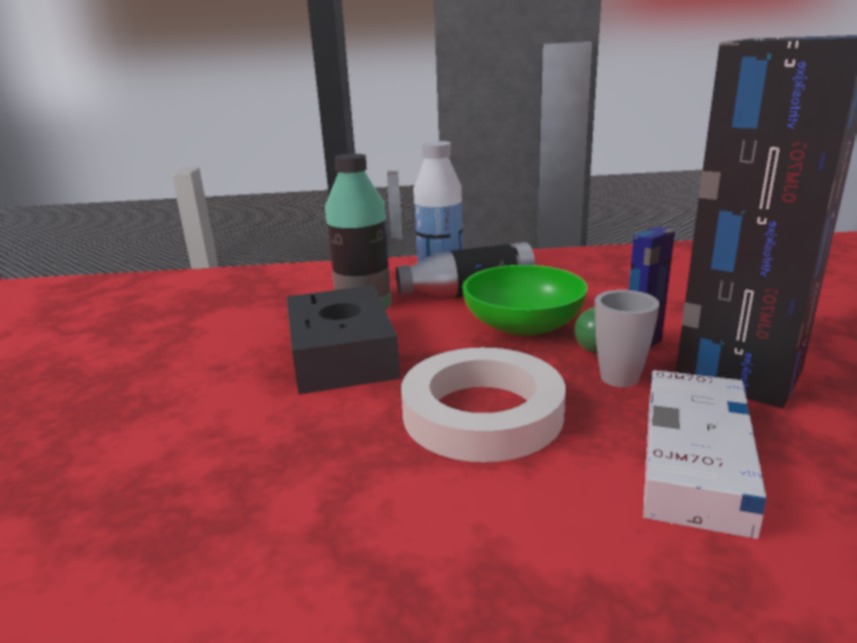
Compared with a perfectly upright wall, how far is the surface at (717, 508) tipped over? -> 0°
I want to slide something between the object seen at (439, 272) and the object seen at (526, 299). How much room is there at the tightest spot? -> 10 mm
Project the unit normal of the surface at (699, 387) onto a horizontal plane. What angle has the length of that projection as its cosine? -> 90°
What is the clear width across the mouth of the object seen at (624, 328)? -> 38 mm
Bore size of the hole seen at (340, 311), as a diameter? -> 37 mm
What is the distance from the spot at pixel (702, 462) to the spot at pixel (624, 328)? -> 128 mm
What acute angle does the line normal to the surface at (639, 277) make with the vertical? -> 90°
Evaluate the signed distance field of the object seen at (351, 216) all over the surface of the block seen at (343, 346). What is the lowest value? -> 22 mm
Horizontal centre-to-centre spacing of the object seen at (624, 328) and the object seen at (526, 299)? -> 124 mm
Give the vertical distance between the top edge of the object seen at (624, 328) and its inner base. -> 60 mm
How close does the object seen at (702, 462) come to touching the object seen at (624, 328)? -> 21 mm
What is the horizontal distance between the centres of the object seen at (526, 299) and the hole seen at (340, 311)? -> 170 mm
